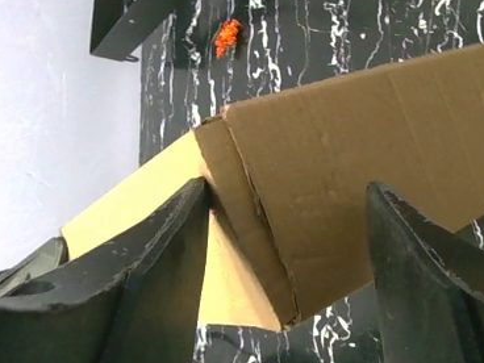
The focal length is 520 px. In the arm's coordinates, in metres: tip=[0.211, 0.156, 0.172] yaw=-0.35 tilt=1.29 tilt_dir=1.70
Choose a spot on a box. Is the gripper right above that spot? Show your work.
Box: at (460, 128)
Going straight down, the gripper lands at: (288, 193)
Gap right in the picture: about 0.003 m
Gap up in the picture: about 0.024 m
Picture right, in the arm's axes = (cos(yaw), sin(yaw)) = (cos(-0.35), sin(-0.35)) = (0.939, -0.343)
Picture up, in the arm's axes = (-sin(yaw), cos(yaw)) = (0.343, 0.939)
Move = gap right * picture right + gap up * picture up = 0.003 * (0.939, -0.343) + 0.024 * (0.343, 0.939) = (0.011, 0.022) m
Target = tip + move = (0.211, 0.156) + (0.011, 0.022) = (0.222, 0.178) m
Length of the move = sqrt(0.011^2 + 0.022^2) = 0.025 m
Lined up (within 0.02 m)? 0.025 >= 0.02, so no
